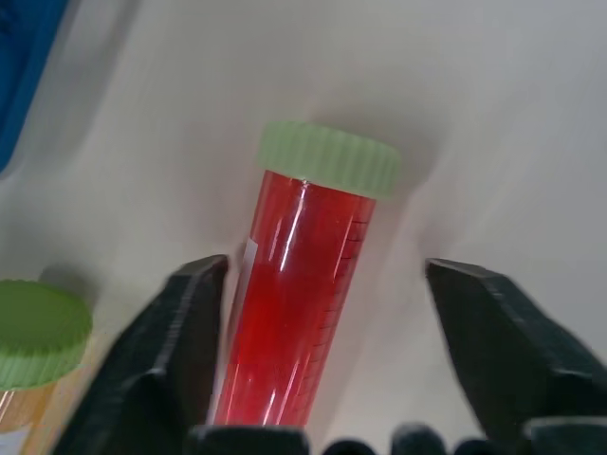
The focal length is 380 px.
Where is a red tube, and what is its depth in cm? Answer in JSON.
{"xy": [308, 231], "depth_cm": 9.1}
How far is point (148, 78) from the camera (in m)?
0.106
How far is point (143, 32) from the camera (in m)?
0.104
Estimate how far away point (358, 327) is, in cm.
11.3
